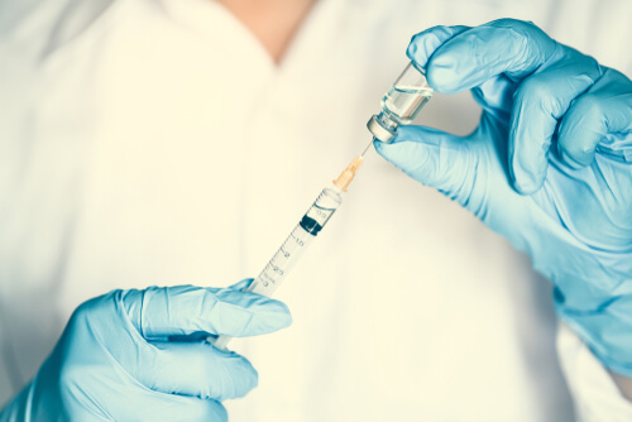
Query: Find the depth of the glass vial @ [401, 102]. No need to be exact.
Result: Its depth is about 0.33 m.
Query: What's the straight distance from point [235, 305] over to the syringe @ [331, 196]? No need to be exact.
Result: Roughly 0.05 m in a straight line.
Query: Straight-line distance, the syringe barrel @ [292, 248] to point [214, 63]? No need to be exact.
Result: Just about 0.10 m.
